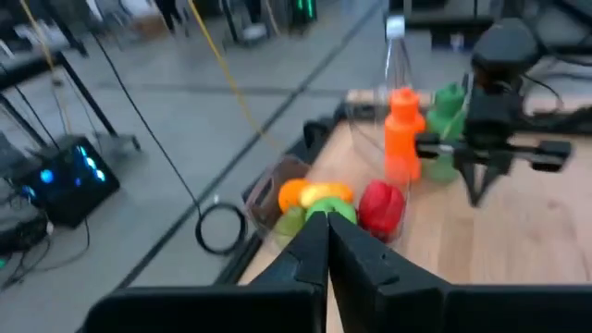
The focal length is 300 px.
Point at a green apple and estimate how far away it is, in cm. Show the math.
Location: (331, 203)
Edges: (310, 207), (355, 211)
Span in pixels = √((355 − 310)² + (211 − 207)²) = 45 px
Physical span ≈ 6.8 cm
Depth = focal length × physical span ÷ span in pixels = 300 × 6.8 ÷ 45 = 45.3 cm
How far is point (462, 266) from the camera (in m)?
0.455
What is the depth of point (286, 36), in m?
4.459
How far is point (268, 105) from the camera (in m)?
2.841
